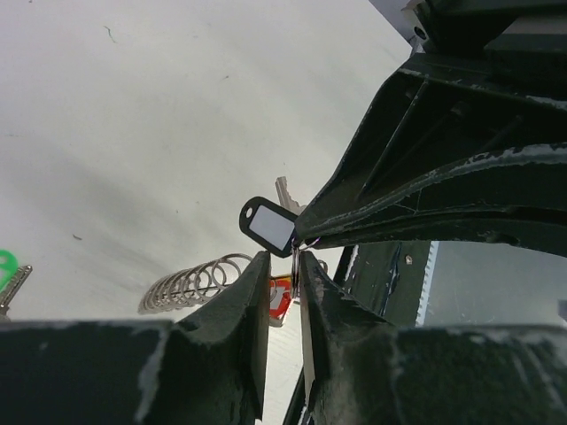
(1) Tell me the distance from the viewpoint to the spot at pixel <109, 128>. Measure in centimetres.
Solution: 28.1
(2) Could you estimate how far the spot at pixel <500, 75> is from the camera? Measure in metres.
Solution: 0.093
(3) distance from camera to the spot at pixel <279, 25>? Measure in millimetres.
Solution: 420
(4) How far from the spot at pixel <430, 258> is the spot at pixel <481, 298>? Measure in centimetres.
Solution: 11.9
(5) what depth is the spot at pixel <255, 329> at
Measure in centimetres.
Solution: 7.7
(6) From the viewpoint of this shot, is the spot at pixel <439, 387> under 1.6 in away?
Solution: yes
